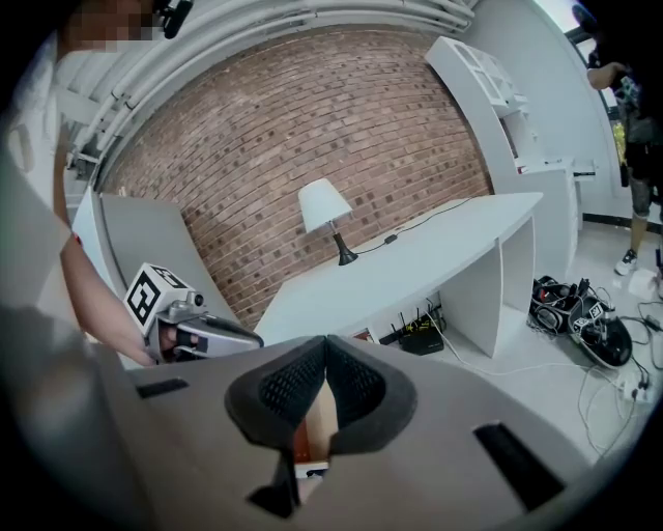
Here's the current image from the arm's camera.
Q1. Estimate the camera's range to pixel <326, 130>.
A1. 75.9 cm

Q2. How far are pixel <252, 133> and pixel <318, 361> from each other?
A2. 113.9 cm

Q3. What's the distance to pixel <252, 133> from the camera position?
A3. 72.3 cm

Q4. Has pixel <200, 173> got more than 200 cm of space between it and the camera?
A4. no

